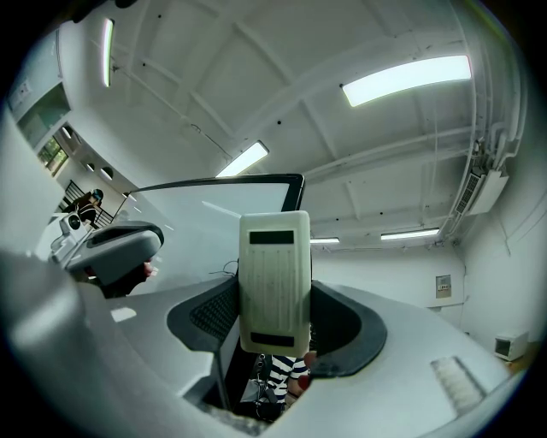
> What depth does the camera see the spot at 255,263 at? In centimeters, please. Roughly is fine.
9
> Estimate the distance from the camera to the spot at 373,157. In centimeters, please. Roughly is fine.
162
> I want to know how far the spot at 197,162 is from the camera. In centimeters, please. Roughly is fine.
302
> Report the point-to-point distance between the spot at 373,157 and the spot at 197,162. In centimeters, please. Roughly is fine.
390
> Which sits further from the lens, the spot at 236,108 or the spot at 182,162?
spot at 182,162
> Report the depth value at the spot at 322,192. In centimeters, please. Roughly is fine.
262
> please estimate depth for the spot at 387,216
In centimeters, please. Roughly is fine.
239
